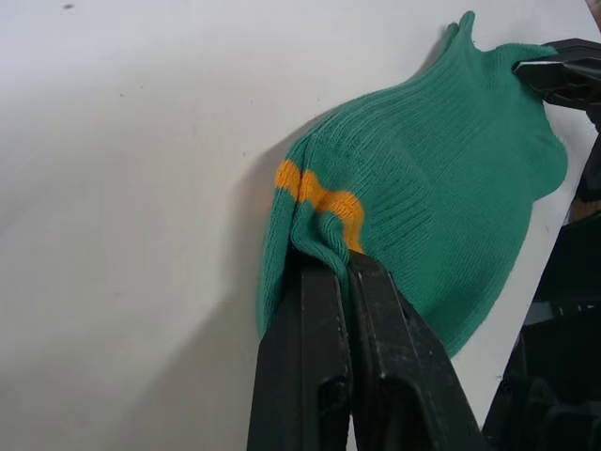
(1) Range to the surface at (478, 197), in millimetres?
Solution: 153 millimetres
(2) Compare the surface at (131, 168) with the surface at (320, 327): which one is closer to the camera?
Solution: The surface at (320, 327)
(3) How far does the surface at (152, 296) lie from the point of view of this shot, in millimetres?
Solution: 83 millimetres
(4) What is the distance between the camera and the surface at (430, 272), in millimetres?
Solution: 123 millimetres
(5) what depth is the surface at (219, 189) at
Use millimetres.
Solution: 98 millimetres
(6) How far does the surface at (424, 240) lie from the point of view of this shot, in millimetres?
Solution: 123 millimetres
(7) I need the actual distance from the surface at (320, 327) to the surface at (478, 197), not the on-screen one. Use millimetres.
Solution: 118 millimetres
